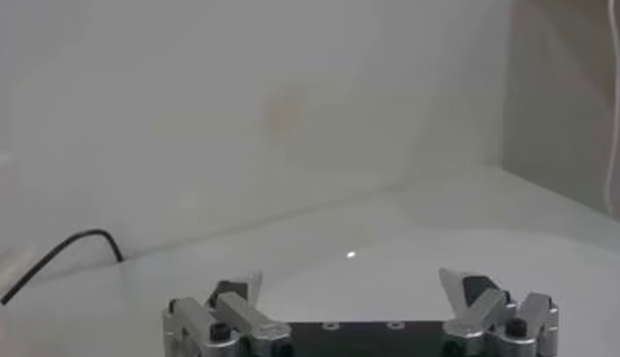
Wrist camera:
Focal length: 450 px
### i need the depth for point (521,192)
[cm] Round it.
52

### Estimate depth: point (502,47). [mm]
597

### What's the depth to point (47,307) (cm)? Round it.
52

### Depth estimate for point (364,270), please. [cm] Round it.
39

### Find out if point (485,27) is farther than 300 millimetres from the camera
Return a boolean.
True

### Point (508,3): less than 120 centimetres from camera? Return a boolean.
True

